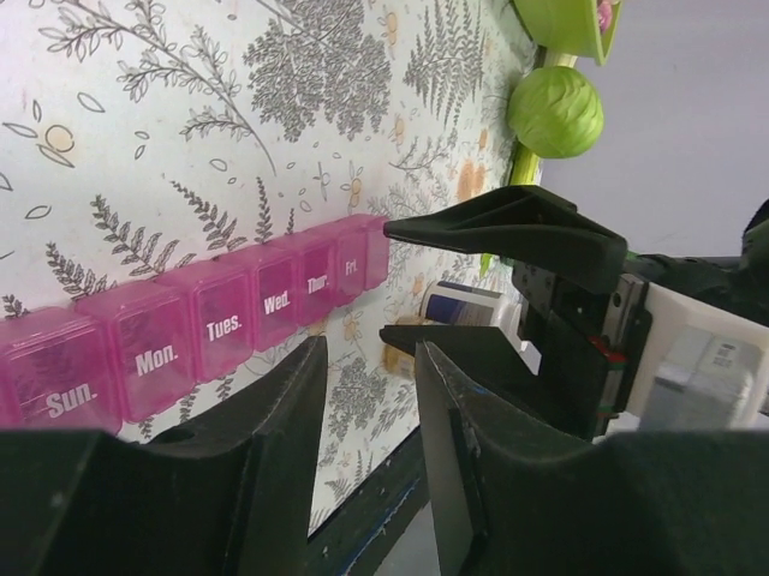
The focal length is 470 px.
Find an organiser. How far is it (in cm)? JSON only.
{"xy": [145, 315], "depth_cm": 14.1}
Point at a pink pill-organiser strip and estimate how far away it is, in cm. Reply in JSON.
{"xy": [108, 360], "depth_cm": 13.3}
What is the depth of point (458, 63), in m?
0.362
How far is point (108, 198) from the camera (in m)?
0.146
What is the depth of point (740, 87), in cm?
64.9
